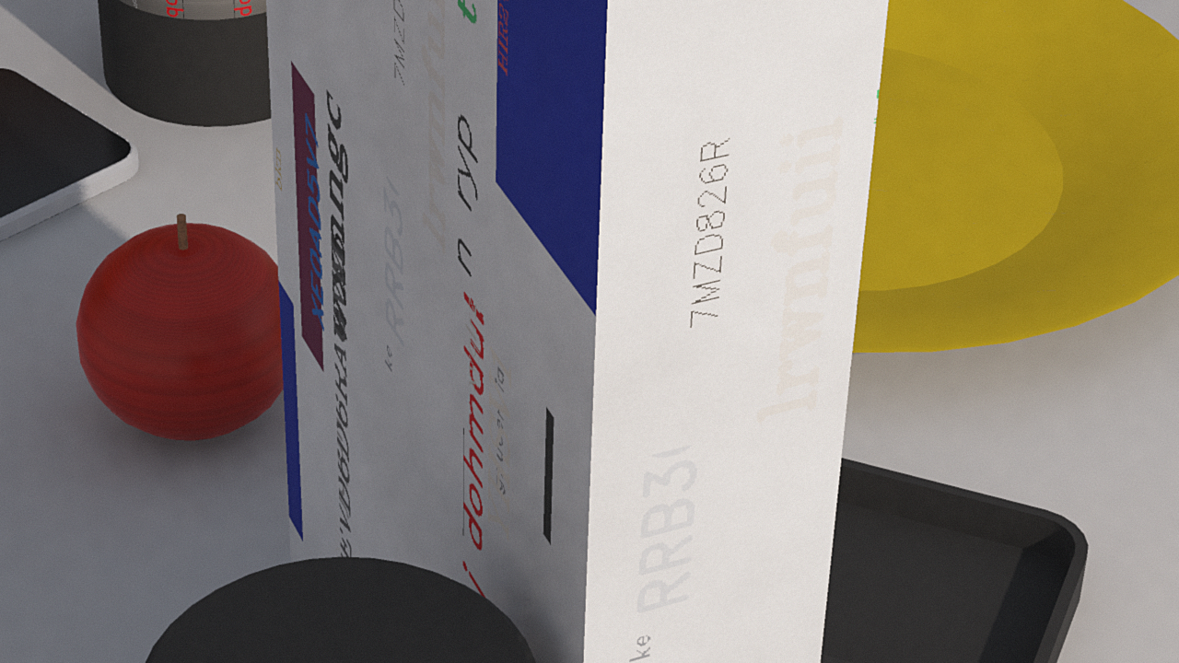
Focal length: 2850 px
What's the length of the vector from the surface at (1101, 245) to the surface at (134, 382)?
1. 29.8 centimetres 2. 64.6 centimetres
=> 1. 29.8 centimetres
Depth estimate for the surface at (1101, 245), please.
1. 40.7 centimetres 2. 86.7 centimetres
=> 2. 86.7 centimetres
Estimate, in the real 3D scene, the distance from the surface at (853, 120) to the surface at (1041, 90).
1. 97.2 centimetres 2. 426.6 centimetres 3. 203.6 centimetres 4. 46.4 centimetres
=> 4. 46.4 centimetres
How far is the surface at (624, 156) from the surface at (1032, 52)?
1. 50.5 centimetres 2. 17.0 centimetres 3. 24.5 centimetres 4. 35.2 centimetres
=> 1. 50.5 centimetres
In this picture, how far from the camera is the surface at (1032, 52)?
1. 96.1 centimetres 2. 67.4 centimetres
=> 1. 96.1 centimetres
